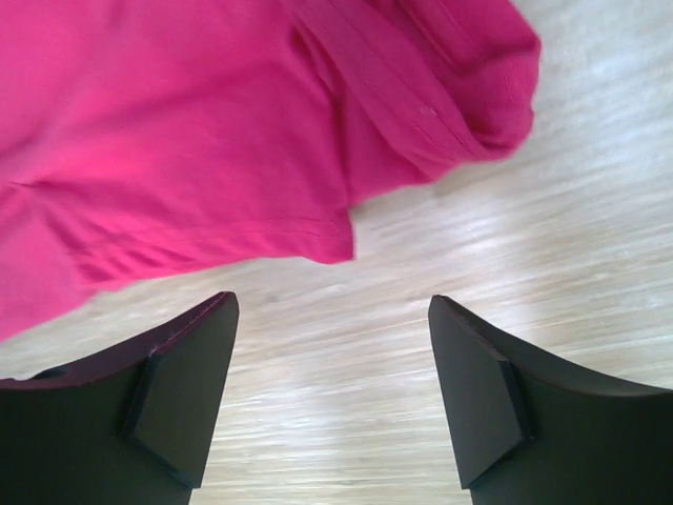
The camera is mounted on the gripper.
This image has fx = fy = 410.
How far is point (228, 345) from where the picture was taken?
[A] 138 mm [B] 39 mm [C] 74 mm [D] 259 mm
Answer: [A] 138 mm
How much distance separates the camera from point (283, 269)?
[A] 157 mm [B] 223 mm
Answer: [B] 223 mm
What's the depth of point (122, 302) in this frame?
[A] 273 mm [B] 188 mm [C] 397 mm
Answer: [A] 273 mm
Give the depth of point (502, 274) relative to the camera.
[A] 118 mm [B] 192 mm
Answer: [B] 192 mm
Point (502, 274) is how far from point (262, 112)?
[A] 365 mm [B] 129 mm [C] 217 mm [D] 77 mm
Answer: [B] 129 mm
